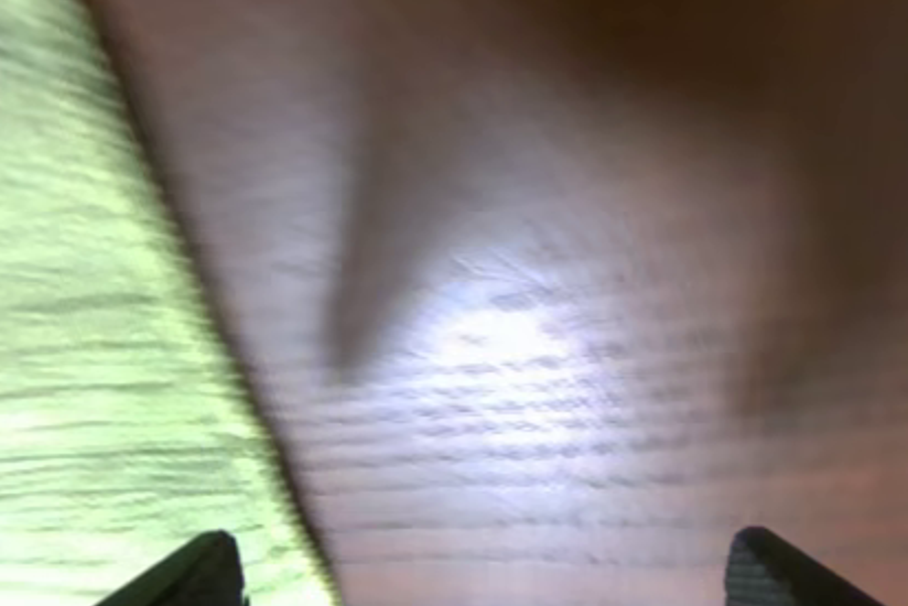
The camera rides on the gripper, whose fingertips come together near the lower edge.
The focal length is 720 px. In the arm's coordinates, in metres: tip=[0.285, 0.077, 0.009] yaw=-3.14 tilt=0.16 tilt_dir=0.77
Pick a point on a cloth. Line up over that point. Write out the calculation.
Cloth: pixel (20, 435)
Going straight down, the gripper lands at: (493, 459)
Offset right in the image: about -0.085 m
Offset up in the image: about -0.005 m, ignoring height (the point only appears above the landing spot because of the viewpoint)
Image right, in the arm's axes = (cos(yaw), sin(yaw)) = (cos(-3.14), sin(-3.14)) = (-1.000, -0.002)
Image up, in the arm's axes = (-sin(yaw), cos(yaw)) = (0.002, -1.000)
Move = offset right * image right + offset up * image up = -0.085 * (-1.000, -0.002) + (-0.005) * (0.002, -1.000) = (0.085, 0.005) m
New position = tip + move = (0.285, 0.077) + (0.085, 0.005) = (0.370, 0.082) m
Length of the move = sqrt(0.085^2 + 0.005^2) = 0.085 m
Lined up before moving (within 0.02 m)? 0.085 >= 0.02, so no
